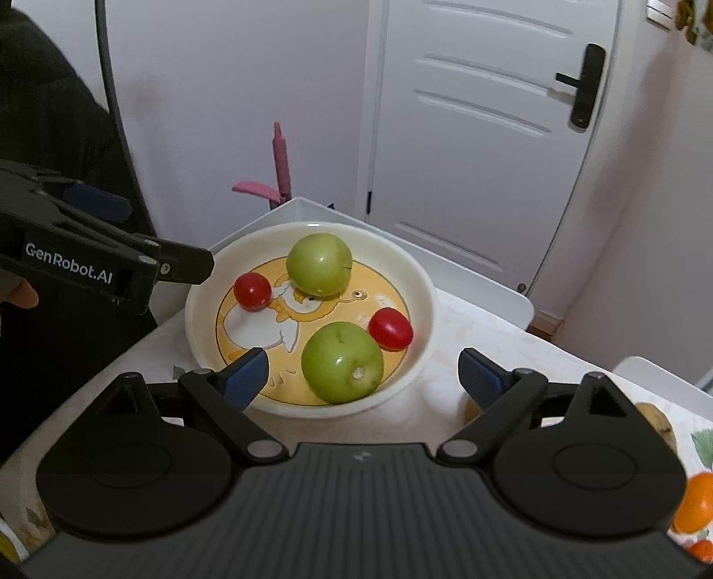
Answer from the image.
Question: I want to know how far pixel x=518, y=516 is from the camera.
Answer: 38 millimeters

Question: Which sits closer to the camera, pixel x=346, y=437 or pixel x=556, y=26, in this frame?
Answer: pixel x=346, y=437

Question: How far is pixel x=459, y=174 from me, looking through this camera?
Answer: 1123 millimeters

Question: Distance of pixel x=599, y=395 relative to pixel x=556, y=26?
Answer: 1082 millimeters

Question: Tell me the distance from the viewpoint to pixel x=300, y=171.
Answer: 1059 millimeters

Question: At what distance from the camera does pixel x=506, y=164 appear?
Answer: 1001 millimeters

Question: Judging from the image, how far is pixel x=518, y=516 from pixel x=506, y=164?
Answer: 1147 millimeters

